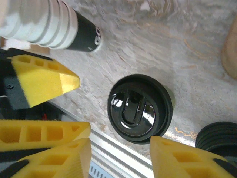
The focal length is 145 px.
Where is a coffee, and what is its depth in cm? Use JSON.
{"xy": [140, 108], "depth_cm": 16.6}
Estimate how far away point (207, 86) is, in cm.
23.9
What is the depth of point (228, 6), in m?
0.22
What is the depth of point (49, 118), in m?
0.45
